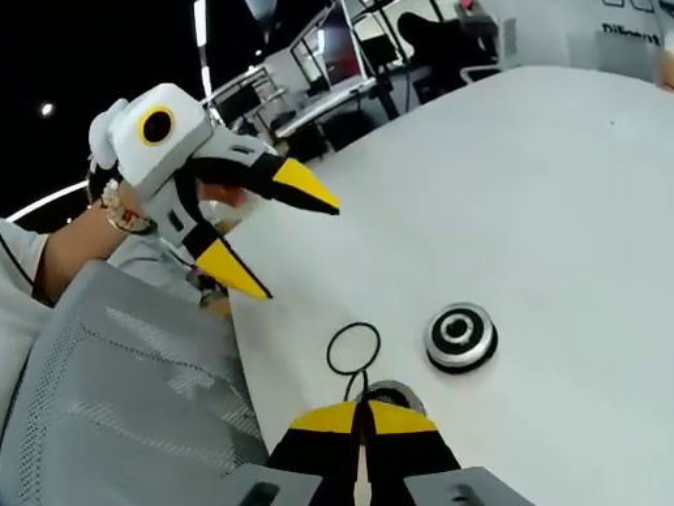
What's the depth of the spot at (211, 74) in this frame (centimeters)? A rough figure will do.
366 centimeters, roughly.
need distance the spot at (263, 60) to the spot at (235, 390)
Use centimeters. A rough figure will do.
About 522 centimeters, straight-line.
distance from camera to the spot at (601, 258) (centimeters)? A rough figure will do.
Close to 13 centimeters.
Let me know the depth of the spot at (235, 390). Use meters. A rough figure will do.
Around 0.23 meters.
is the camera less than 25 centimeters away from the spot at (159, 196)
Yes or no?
Yes
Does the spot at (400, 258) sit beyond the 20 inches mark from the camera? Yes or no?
No
